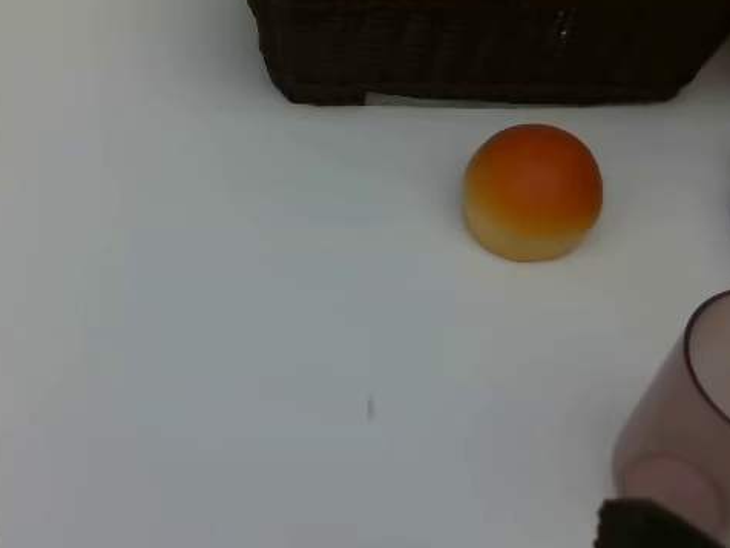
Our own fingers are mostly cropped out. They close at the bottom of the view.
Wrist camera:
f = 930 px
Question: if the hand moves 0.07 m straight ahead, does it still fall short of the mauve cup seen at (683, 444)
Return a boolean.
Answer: true

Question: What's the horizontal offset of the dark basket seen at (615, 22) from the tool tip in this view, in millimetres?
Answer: right 170 mm

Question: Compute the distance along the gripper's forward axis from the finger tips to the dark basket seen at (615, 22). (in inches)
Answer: approx. 14.8 in

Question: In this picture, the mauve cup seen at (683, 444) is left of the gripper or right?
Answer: right

